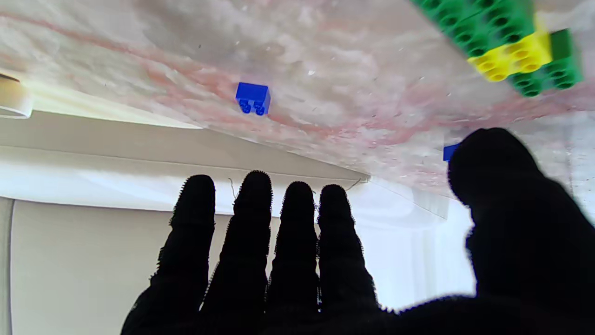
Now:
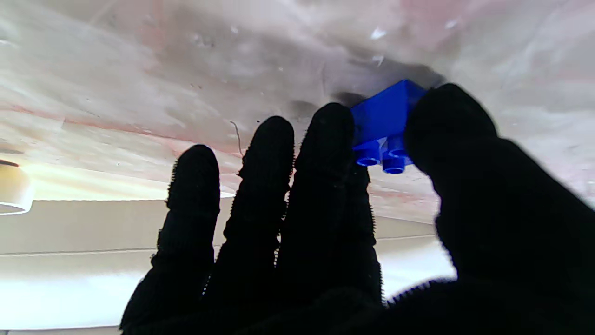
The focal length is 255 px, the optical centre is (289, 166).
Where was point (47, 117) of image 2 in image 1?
[61, 32]
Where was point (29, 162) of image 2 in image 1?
[29, 79]
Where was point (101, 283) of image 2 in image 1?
[86, 176]
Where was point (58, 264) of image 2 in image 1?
[52, 159]
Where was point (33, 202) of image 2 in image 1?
[33, 111]
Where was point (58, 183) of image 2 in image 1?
[52, 99]
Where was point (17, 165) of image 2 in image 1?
[18, 81]
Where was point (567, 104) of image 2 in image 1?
[351, 46]
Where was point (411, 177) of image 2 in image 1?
[313, 109]
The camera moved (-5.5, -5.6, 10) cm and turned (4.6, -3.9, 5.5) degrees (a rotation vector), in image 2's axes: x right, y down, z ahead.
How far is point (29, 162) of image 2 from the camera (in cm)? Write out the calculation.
In image 1: (29, 79)
Lens distortion: too large to triangulate
Depth by eye ≈ 29.9 cm
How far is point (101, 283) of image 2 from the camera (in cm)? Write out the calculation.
In image 1: (86, 176)
Lens distortion: small
Corrected for the turn = (86, 176) rotated by (-4.6, 3.9, -5.5) degrees = (114, 213)
Shift in y = 213 - 283 = -70 px
Pixels from centre = 213 - 166 = 47 px
Depth = (focal length × move down - pixels from centre × move ahead) / shift = (255 × (-5.6) - 47 × 10) / (-70) = (-1428 - 470) / (-70) = -1898 / (-70) = 27.1 cm
